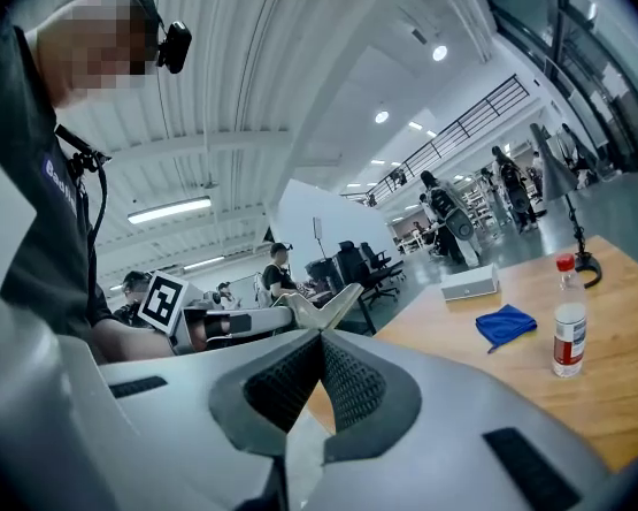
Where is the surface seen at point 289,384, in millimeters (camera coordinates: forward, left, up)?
(78, 16, -67)

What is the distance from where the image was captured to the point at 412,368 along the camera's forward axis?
0.202 feet

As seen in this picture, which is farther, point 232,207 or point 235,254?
point 235,254

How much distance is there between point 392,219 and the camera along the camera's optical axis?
4.869m

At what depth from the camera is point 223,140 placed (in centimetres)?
155.0

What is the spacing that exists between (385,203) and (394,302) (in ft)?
11.651

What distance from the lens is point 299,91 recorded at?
1429 millimetres

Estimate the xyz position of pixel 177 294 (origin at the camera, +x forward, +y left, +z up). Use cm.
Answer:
(17.2, 16.7, -4.7)

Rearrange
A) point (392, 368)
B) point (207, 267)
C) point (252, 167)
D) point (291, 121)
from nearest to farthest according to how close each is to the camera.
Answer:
point (392, 368) → point (291, 121) → point (252, 167) → point (207, 267)

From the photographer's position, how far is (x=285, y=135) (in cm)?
192.7

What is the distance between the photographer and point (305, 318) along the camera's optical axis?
8.09 inches

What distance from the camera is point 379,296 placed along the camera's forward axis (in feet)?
8.508

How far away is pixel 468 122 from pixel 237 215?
665.5 cm

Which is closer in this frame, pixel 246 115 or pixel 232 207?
pixel 246 115

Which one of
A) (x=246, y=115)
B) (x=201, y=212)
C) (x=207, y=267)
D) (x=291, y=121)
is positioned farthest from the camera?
(x=207, y=267)

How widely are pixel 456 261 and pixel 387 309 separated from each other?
159.2cm

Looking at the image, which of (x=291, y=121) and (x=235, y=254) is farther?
(x=235, y=254)

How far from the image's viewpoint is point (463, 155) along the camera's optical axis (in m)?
3.655

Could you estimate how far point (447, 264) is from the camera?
262.2cm

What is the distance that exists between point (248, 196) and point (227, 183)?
0.618 meters

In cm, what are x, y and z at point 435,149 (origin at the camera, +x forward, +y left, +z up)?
(420.5, -359.1, 328.2)

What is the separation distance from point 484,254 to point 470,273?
89.21 inches

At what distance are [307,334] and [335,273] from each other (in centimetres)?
307.1
